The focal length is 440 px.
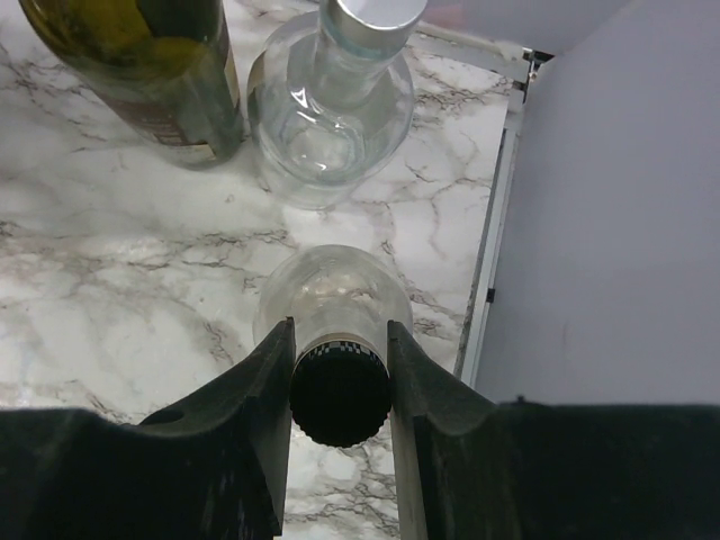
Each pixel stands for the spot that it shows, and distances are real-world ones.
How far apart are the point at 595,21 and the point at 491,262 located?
8.64 inches

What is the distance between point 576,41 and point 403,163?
0.191 metres

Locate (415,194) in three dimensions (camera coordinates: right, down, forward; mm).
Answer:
(46, -70, 390)

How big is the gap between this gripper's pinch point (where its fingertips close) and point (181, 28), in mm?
133

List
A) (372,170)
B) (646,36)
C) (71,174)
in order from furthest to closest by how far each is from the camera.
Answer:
(71,174), (646,36), (372,170)

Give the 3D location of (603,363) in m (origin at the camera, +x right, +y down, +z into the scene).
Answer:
(0.162, 0.061, 0.296)

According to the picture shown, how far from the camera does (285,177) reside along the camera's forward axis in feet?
0.880

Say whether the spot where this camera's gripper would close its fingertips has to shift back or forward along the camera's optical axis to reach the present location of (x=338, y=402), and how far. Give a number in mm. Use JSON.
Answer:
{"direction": "back", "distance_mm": 27}

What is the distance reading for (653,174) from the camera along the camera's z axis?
284 millimetres

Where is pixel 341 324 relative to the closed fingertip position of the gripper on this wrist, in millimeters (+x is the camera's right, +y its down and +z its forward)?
(-2, -2, 2)

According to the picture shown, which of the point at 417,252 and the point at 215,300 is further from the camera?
the point at 417,252

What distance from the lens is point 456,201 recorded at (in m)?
0.398

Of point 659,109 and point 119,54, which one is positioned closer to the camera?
point 119,54

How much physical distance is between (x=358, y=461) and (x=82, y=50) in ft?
1.152

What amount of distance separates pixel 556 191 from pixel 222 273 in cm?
29.3

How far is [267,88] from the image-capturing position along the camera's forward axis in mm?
226

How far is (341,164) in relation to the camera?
0.245m

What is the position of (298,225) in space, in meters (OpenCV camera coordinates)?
(-0.054, -0.040, 0.370)

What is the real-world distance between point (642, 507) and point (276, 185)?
1.032ft

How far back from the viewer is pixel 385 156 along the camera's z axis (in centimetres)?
24.7

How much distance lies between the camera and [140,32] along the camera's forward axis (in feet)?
0.523

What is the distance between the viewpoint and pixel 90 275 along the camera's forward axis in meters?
0.339

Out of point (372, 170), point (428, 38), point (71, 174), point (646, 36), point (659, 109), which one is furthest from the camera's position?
point (428, 38)

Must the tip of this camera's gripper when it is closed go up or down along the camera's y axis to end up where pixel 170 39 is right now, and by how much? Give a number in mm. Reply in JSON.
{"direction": "up", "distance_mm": 110}

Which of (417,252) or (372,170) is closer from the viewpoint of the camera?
(372,170)

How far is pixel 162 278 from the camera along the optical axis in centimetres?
35.0

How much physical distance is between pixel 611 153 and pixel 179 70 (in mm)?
297
